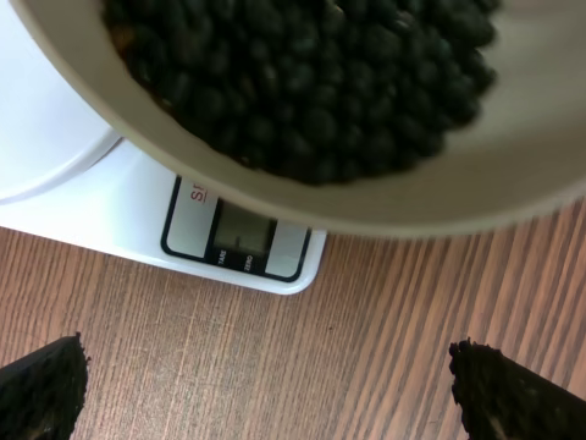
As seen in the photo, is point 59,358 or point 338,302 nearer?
point 59,358

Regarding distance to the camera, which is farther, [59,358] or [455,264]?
[455,264]

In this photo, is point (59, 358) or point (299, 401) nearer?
point (59, 358)

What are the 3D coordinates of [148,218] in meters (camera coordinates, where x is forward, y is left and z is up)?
(0.149, 0.055, 0.001)

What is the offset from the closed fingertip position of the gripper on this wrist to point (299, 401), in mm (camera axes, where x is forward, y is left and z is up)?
(81, -7, -47)

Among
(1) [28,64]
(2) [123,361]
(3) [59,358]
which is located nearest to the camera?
(3) [59,358]

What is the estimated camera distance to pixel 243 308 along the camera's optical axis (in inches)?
6.84

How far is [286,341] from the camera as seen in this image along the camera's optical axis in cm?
17.5

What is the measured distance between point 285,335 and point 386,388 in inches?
2.02

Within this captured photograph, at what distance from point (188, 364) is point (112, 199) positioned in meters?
0.08

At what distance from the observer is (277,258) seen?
0.16 meters

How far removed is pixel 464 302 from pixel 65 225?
168 mm

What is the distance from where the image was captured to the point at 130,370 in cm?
17.3

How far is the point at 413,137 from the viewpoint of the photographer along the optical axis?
0.429ft

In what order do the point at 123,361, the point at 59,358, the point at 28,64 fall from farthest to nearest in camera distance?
the point at 123,361 → the point at 28,64 → the point at 59,358

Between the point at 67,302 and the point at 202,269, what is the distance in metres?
0.07

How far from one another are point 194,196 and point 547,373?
17.4 centimetres

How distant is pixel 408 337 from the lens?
0.18 m

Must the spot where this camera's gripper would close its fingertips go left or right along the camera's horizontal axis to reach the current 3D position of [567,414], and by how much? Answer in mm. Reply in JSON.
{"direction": "right", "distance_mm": 48}

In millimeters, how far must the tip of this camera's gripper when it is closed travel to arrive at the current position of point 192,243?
71

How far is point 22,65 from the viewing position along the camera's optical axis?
132 mm

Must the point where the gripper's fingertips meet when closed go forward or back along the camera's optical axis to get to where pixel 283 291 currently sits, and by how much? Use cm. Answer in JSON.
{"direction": "forward", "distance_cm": 6.3}

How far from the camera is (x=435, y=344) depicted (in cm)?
17.8

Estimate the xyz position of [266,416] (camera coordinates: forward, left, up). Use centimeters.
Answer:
(17.6, 1.2, -8.8)

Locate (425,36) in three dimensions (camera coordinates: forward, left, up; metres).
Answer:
(0.136, -0.045, 0.063)

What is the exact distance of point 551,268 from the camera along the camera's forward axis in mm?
178

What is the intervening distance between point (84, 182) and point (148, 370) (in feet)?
0.28
